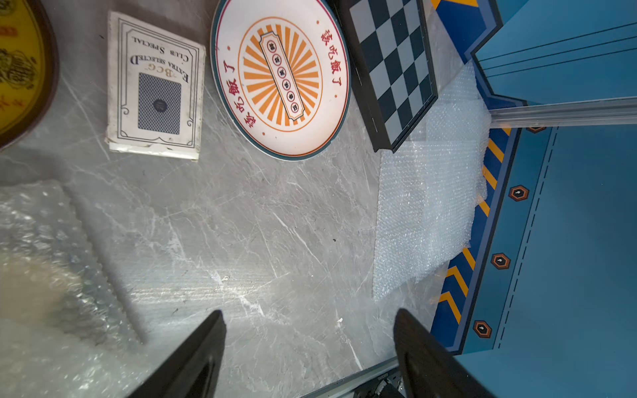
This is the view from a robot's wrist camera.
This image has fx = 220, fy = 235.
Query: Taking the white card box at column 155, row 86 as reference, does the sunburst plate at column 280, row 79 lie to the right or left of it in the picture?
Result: right
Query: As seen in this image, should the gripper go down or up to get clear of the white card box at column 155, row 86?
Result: down
